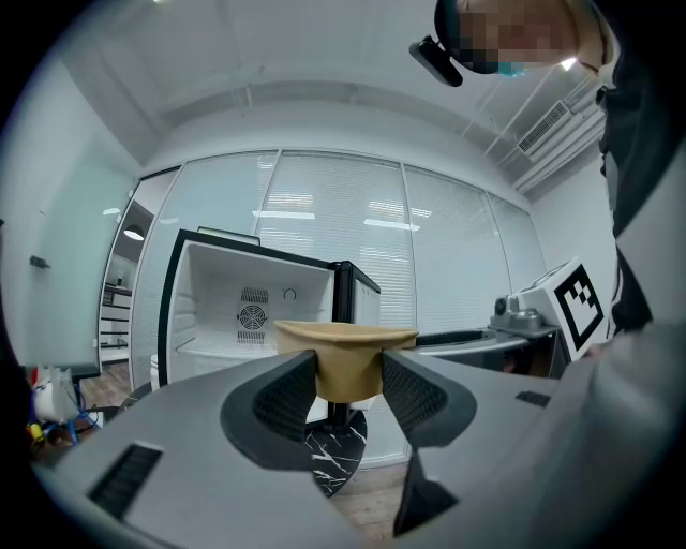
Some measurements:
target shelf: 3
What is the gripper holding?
The gripper is holding a tan, round cup or bowl between its two fingers.
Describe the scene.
A wide fisheye view shows a gray two-fingered gripper in a white room with glass partitions and blinds. An open mini fridge with a white interior stands ahead, and a person in dark clothing leans in at the upper right. A black-and-white square marker is on the right.
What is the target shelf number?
The target shelf number is 3.
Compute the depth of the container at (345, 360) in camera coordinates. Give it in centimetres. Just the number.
9.2
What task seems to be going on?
Moving an item into or out of a small fridge.
